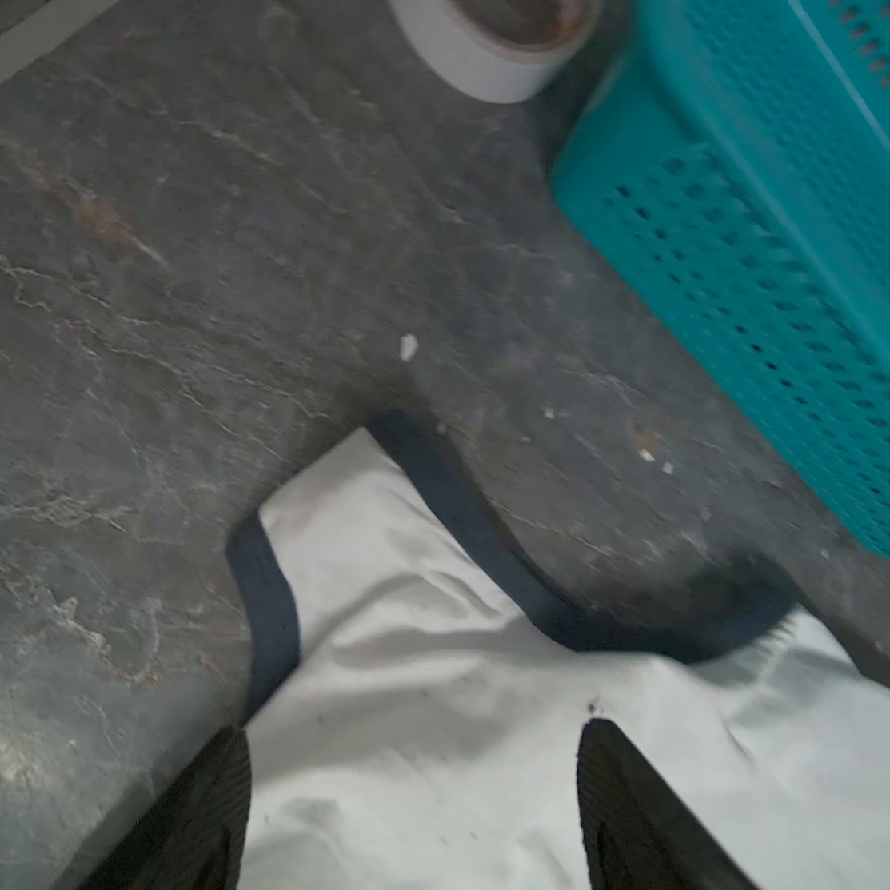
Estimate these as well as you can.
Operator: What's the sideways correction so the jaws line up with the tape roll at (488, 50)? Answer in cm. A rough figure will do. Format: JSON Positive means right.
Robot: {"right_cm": 3}
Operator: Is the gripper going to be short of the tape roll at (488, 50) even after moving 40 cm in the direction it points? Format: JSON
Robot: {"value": false}
